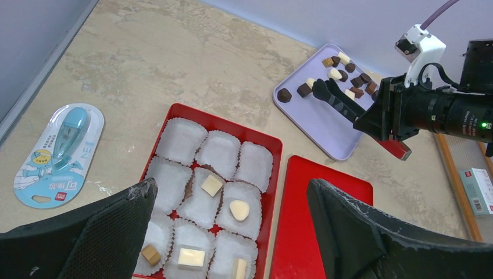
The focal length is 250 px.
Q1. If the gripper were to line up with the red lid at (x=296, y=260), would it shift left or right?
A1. Right.

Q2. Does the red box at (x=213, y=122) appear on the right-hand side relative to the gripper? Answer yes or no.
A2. No.

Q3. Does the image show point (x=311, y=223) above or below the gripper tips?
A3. Below.

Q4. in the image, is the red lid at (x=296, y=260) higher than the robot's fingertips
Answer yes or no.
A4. No.

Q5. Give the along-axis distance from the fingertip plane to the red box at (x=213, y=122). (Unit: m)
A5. Approx. 0.237 m.

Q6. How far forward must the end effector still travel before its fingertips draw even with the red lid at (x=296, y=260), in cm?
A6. Approx. 5.5 cm.

